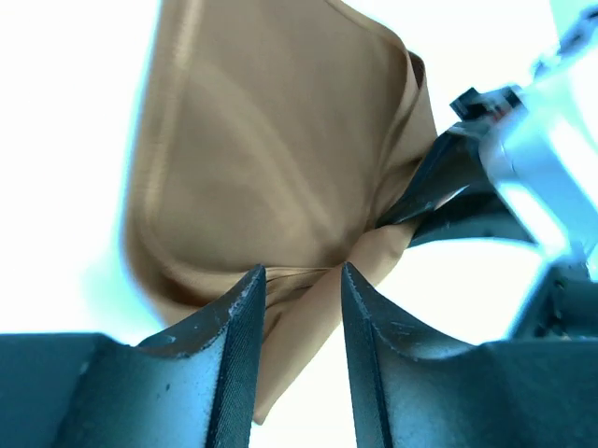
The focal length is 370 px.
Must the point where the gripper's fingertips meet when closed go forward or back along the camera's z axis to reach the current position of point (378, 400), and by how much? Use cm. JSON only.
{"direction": "back", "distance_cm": 7.5}

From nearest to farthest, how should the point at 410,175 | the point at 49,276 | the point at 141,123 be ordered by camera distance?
the point at 49,276 → the point at 141,123 → the point at 410,175

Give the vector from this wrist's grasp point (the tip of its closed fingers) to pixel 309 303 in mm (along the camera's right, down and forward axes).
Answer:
(5, 26, 59)

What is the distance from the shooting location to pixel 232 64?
8.16 inches

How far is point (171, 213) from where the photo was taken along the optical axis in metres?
0.18

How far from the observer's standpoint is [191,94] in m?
0.19

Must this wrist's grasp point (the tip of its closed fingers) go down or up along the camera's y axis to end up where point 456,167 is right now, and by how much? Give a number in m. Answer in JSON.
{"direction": "up", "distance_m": 0.046}

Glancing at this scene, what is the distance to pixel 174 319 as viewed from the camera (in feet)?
0.59

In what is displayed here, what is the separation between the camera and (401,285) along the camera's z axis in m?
0.28

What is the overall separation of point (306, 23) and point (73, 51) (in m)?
0.14

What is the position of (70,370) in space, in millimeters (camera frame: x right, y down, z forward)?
(-21, 13, 33)

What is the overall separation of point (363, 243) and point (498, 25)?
0.33m

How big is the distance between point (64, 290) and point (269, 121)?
13.8 centimetres

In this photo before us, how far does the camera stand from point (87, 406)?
0.110ft

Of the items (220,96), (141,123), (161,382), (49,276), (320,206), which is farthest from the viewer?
(320,206)

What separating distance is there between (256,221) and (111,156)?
8.1cm

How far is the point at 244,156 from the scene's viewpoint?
0.684ft

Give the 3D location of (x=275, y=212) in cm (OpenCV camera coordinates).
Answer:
(-1.7, -0.8, 21.8)

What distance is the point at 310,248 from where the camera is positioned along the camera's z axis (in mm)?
234

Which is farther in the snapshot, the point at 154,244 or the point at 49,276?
the point at 154,244

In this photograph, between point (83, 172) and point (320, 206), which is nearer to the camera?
point (83, 172)

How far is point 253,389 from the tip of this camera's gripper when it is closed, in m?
0.05

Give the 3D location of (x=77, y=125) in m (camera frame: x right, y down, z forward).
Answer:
(-0.101, -0.045, 0.161)

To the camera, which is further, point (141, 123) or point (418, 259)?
point (418, 259)

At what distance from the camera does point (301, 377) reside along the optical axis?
0.23m

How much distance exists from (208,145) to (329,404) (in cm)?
17.9

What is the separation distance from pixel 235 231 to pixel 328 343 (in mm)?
99
